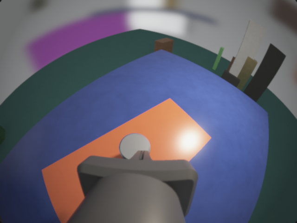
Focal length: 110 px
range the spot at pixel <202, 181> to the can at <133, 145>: 10.2 inches
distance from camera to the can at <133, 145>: 10.0 inches
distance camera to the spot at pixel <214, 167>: 12.6 inches
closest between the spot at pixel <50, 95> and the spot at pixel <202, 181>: The spot at pixel <202, 181>
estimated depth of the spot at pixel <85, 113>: 17.2 inches
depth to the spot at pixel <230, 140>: 15.0 inches
